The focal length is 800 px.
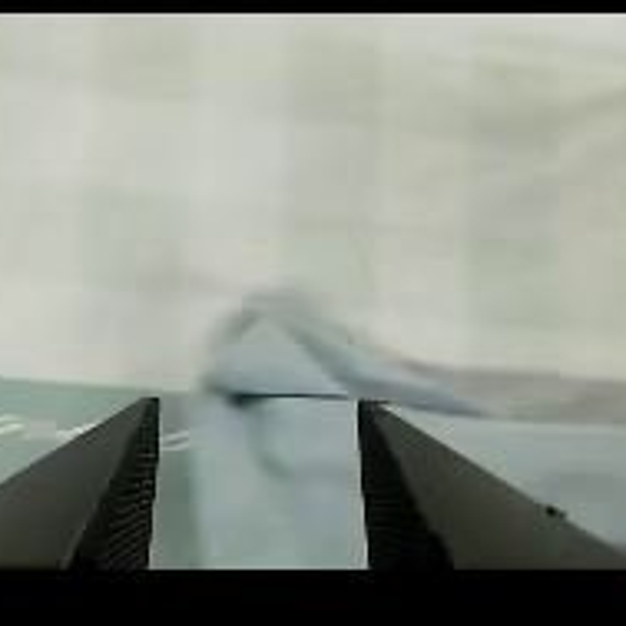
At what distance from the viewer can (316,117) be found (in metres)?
0.33

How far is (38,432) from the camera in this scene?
11.69 inches

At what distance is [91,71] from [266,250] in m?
0.10

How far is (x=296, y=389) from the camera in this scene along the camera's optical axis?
0.32 m

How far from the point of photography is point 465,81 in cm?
34.5

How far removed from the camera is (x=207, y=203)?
1.041 ft

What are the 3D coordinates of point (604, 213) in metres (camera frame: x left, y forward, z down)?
(-0.125, 0.350, -0.043)

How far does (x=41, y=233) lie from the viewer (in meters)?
0.30

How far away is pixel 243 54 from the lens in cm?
32.7

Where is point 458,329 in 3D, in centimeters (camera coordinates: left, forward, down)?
(-6.0, 33.1, 0.7)

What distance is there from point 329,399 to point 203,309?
0.06 metres

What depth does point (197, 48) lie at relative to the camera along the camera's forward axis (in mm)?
323

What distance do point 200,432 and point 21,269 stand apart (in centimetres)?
9.3

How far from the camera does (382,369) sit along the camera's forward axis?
1.062 ft

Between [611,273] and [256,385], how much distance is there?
160mm

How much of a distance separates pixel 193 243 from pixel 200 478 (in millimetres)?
92

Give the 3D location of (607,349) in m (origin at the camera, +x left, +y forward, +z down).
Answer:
(-0.124, 0.343, 0.015)
